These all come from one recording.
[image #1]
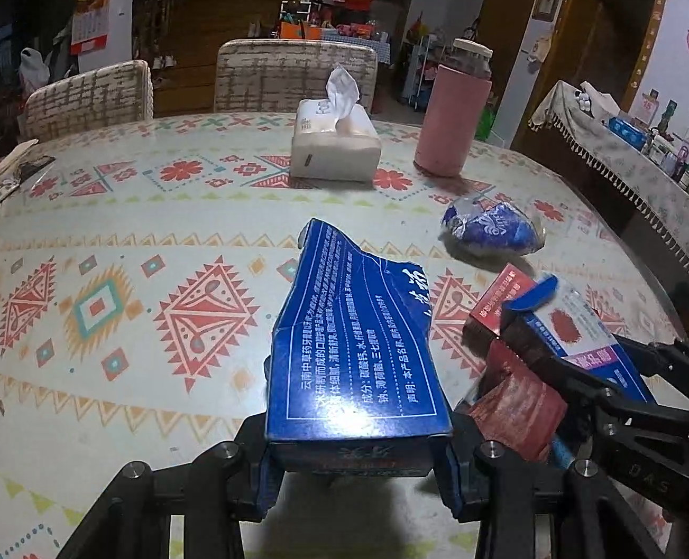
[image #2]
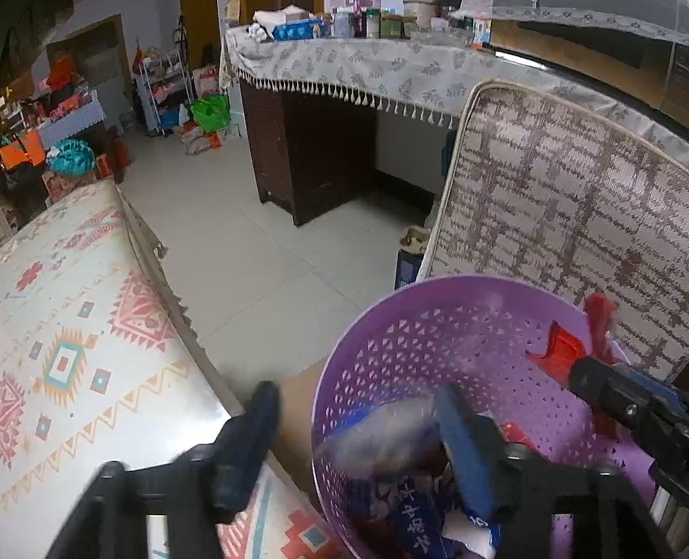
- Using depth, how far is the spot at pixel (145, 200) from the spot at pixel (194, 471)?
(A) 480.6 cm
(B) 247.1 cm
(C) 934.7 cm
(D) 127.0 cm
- B
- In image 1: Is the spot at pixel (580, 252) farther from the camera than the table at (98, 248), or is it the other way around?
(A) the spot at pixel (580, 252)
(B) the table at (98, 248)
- A
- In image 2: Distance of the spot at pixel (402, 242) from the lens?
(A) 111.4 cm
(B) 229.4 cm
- A
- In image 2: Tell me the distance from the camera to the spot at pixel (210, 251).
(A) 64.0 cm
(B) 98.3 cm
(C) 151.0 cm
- C
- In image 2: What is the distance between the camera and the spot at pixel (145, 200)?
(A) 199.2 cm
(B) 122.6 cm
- A
